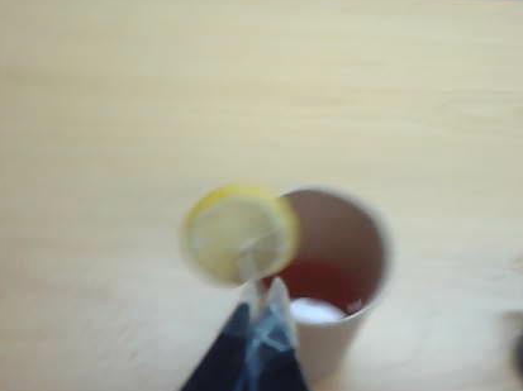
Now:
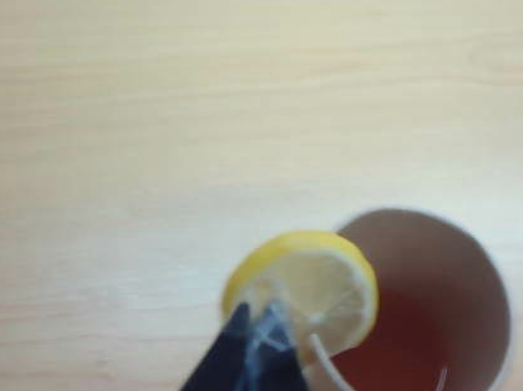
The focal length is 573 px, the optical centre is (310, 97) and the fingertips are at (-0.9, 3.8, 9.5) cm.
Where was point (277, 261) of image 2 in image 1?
[221, 202]
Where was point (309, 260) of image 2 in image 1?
[243, 205]
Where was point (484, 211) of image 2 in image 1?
[423, 228]
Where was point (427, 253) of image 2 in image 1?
[342, 228]
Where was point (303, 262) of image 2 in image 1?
[238, 206]
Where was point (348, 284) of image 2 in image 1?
[269, 227]
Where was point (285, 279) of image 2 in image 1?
[225, 215]
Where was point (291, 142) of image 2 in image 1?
[274, 155]
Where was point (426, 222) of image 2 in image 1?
[342, 203]
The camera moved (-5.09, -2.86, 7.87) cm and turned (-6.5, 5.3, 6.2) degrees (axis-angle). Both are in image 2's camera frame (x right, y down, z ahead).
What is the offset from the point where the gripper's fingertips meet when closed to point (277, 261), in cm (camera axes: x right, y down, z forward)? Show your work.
In image 1: (221, 202)
Lens distortion: small
With the camera's turn undone = (221, 202) rotated by (6.5, -5.3, -6.2) degrees = (176, 149)
Disparity in y = 149 − 261 = -112 px
Pixels from centre = 149 − 97 = 52 px
Depth = (focal length × move down − pixels from centre × move ahead) / disparity = (573 × (-2.86) − 52 × 7.87) / (-112) = (-1638.78 − 409.24) / (-112) = -2048.02 / (-112) = 18.3 cm
Right of the camera = (x − centre x) × depth / focal length = (277 − 310) × 18.3 / 573 = -1.1 cm
Down from the camera = (y − centre y) × depth / focal length = (261 − 97) × 18.3 / 573 = 5.2 cm
From the fingertips = (right, down, depth) − fingertips = (-1.1, 5.2, 18.3) − (-0.9, 3.8, 9.5) = (-0.2, 1.4, 8.8) cm
If I closed now, would that point be between the fingertips? no
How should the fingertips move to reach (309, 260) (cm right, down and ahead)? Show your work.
In image 1: (243, 205)
Lens distortion: small
With the camera's turn undone = (243, 205) rotated by (6.5, -5.3, -6.2) degrees = (199, 149)
Disparity in y = 149 − 260 = -111 px
Pixels from centre = 149 − 97 = 52 px
Depth = (focal length × move down − pixels from centre × move ahead) / disparity = (573 × (-2.86) − 52 × 7.87) / (-111) = (-1638.78 − 409.24) / (-111) = -2048.02 / (-111) = 18.5 cm
Right of the camera = (x − centre x) × depth / focal length = (309 − 310) × 18.5 / 573 = 0.0 cm
Down from the camera = (y − centre y) × depth / focal length = (260 − 97) × 18.5 / 573 = 5.3 cm
From the fingertips = (right, down, depth) − fingertips = (0.0, 5.3, 18.5) − (-0.9, 3.8, 9.5) = (0.9, 1.5, 9.0) cm
If I closed now, would that point be between the fingertips? no
